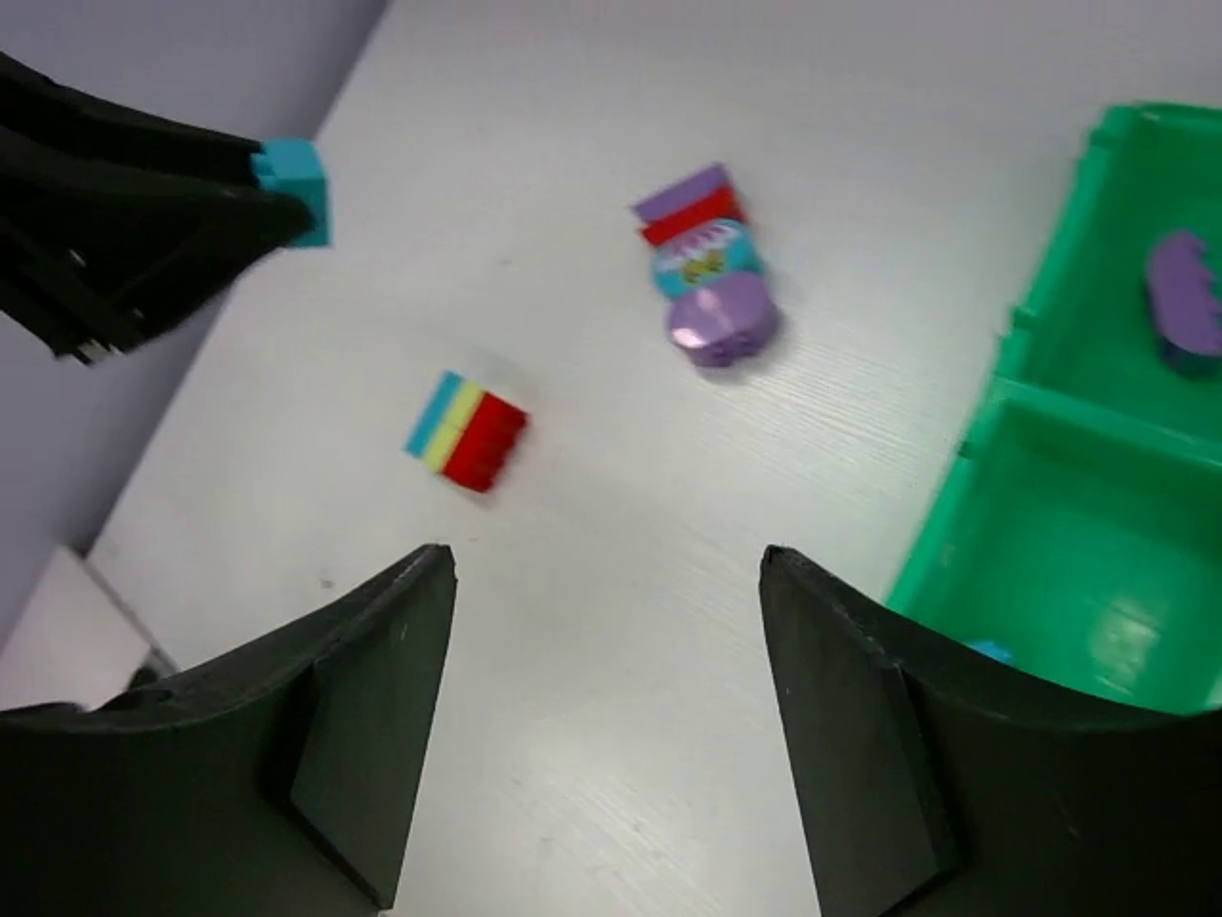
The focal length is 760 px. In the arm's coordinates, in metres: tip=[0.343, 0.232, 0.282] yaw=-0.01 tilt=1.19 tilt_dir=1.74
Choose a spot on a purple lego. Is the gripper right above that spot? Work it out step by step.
Purple lego: pixel (1186, 310)
Spot straight below the gripper: (839, 636)
Offset right in the picture: about 0.169 m
Offset up in the picture: about 0.134 m
Picture right, in the arm's axes = (cos(yaw), sin(yaw)) = (cos(-0.01), sin(-0.01)) = (1.000, -0.010)
Picture up, in the arm's axes = (-sin(yaw), cos(yaw)) = (0.010, 1.000)
Move = offset right * picture right + offset up * picture up = 0.169 * (1.000, -0.010) + 0.134 * (0.010, 1.000) = (0.170, 0.132) m
Goal = tip + move = (0.343, 0.232) + (0.170, 0.132) = (0.513, 0.364) m
Distance to move = sqrt(0.170^2 + 0.132^2) = 0.215 m
Lined up (within 0.02 m)? 0.215 >= 0.02, so no
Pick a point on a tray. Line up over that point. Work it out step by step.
Tray: pixel (1066, 553)
Spot straight below the gripper: (839, 636)
Offset right in the picture: about 0.109 m
Offset up in the picture: about 0.034 m
Picture right, in the arm's axes = (cos(yaw), sin(yaw)) = (cos(-0.01), sin(-0.01)) = (1.000, -0.010)
Picture up, in the arm's axes = (-sin(yaw), cos(yaw)) = (0.010, 1.000)
Move = offset right * picture right + offset up * picture up = 0.109 * (1.000, -0.010) + 0.034 * (0.010, 1.000) = (0.109, 0.033) m
Goal = tip + move = (0.343, 0.232) + (0.109, 0.033) = (0.452, 0.265) m
Distance to move = sqrt(0.109^2 + 0.033^2) = 0.114 m
Already lined up (within 0.02 m)? 0.114 >= 0.02, so no
